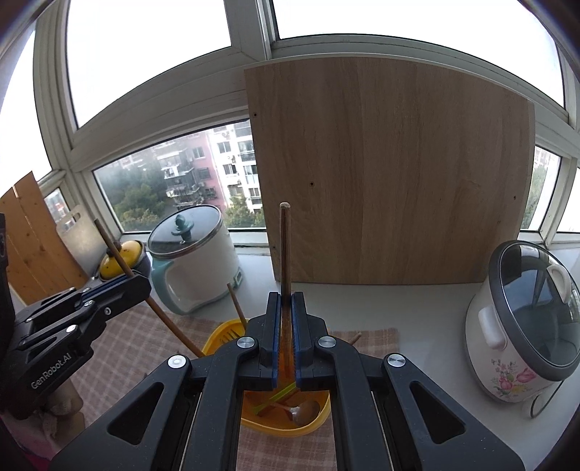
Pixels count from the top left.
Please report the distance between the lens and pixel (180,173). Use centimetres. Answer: Around 51.6 cm
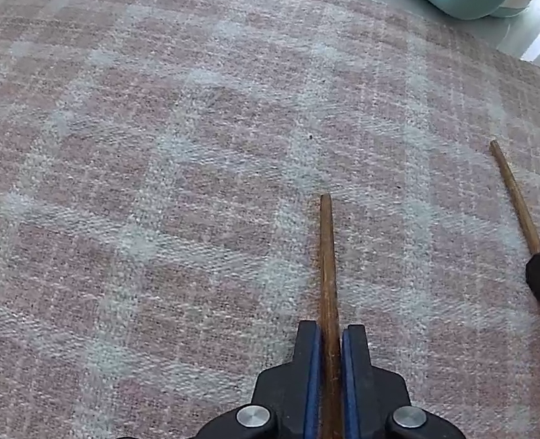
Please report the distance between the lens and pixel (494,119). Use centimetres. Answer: Around 19.1 cm
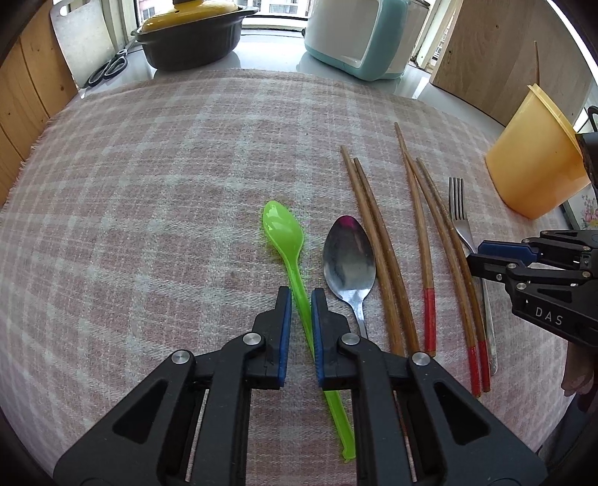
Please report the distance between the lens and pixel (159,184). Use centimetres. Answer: Around 14.6 cm
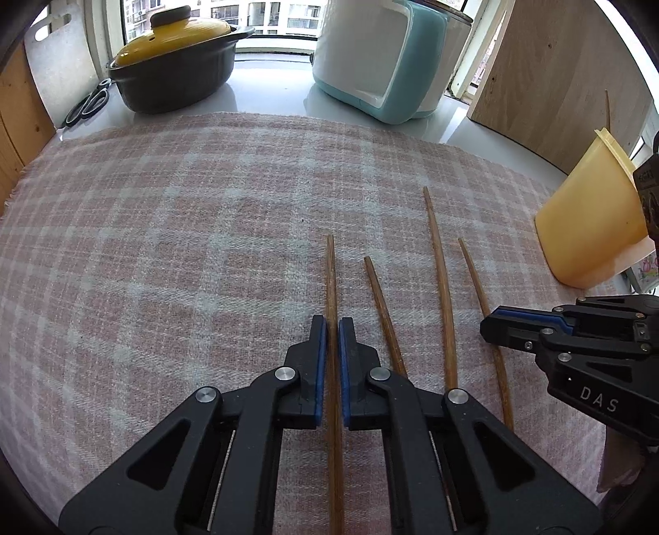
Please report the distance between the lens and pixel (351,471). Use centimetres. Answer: Around 9.4 cm
